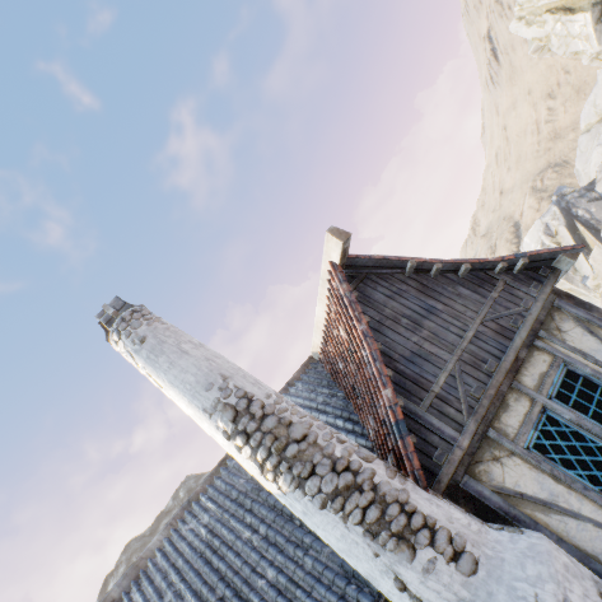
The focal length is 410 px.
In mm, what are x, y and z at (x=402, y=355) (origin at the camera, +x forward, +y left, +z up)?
(5715, -1405, -788)

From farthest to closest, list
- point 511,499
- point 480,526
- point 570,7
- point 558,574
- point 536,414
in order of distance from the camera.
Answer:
point 570,7 > point 536,414 > point 511,499 > point 480,526 > point 558,574

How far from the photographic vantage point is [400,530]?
12.9 feet

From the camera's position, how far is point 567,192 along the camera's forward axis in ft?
101

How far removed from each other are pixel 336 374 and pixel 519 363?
2978mm

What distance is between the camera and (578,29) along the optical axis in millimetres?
27813

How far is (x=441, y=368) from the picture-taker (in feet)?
18.4

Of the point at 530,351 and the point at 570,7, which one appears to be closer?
the point at 530,351

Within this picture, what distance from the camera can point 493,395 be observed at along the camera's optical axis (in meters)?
5.36

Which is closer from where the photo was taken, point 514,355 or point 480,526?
point 480,526

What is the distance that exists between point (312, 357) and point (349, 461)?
452cm

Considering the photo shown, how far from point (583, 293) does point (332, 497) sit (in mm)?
32276

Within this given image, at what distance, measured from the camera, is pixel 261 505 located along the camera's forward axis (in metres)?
6.10

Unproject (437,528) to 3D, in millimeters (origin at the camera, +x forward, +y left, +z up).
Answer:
(3952, -1344, -2275)

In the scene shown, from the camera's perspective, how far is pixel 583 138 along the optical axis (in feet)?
123

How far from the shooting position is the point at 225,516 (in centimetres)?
627

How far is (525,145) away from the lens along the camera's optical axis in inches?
2310

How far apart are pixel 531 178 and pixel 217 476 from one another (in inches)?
2246

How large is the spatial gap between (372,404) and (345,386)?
1503mm

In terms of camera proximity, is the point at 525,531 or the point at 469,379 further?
the point at 469,379

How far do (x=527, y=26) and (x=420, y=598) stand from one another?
38.3 m

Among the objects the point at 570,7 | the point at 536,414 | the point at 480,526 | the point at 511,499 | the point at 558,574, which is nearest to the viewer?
the point at 558,574

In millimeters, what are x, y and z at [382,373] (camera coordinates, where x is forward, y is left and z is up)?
(5189, -1024, -946)
